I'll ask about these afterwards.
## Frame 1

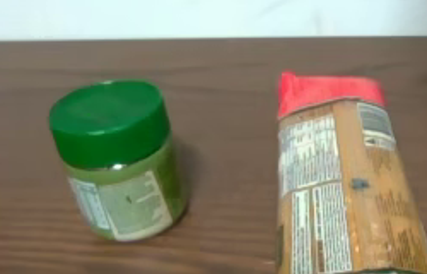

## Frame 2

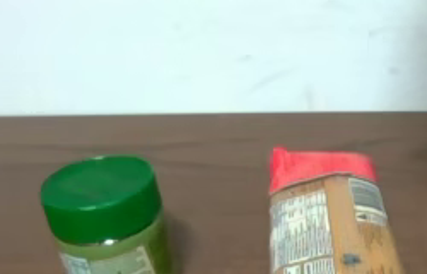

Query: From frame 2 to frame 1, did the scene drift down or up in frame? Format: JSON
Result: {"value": "up"}
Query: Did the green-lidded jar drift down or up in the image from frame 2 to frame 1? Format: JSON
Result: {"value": "up"}
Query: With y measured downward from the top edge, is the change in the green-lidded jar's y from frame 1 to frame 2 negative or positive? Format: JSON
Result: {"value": "positive"}
